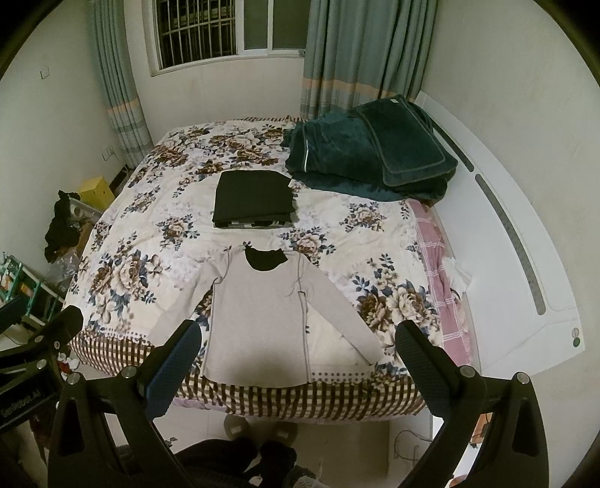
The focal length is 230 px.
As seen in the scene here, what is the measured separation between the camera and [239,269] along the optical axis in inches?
26.23

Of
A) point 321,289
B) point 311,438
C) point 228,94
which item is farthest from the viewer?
point 228,94

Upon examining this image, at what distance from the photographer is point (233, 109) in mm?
1588

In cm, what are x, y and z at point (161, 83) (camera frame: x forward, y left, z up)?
(130.2, 117.1, 144.9)

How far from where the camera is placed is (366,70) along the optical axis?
115.2cm

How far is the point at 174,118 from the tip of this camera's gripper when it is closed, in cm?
226.9

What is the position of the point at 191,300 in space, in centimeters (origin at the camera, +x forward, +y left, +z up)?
(61.4, 31.0, -13.1)

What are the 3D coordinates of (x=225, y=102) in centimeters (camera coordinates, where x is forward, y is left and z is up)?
(153.1, 60.3, 124.3)

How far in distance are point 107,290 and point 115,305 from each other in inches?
3.06

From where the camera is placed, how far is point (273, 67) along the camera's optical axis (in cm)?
127.8

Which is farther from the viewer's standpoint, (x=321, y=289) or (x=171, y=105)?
(x=171, y=105)

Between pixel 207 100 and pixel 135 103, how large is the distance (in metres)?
0.690

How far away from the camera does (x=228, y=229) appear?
778 millimetres

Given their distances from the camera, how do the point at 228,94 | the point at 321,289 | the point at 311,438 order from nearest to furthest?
1. the point at 321,289
2. the point at 311,438
3. the point at 228,94

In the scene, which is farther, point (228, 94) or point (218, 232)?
point (228, 94)

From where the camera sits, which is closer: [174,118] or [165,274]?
[165,274]

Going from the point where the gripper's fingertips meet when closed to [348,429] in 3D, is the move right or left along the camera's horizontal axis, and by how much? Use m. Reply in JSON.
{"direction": "right", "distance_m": 0.252}

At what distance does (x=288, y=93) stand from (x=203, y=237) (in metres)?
1.376

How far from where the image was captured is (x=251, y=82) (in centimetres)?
139.0

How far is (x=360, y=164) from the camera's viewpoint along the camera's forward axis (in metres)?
0.872

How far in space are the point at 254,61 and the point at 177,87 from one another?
698 millimetres

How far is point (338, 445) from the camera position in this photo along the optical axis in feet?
2.903

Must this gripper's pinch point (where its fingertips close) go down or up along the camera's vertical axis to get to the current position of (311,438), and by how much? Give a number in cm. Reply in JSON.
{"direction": "down", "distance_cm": 88.6}

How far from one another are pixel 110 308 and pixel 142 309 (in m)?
0.149

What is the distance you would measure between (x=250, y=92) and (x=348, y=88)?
0.748 metres

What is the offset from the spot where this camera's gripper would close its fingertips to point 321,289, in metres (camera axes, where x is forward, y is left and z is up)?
(0.505, -0.061, -0.058)

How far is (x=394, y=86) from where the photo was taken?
121.9 cm
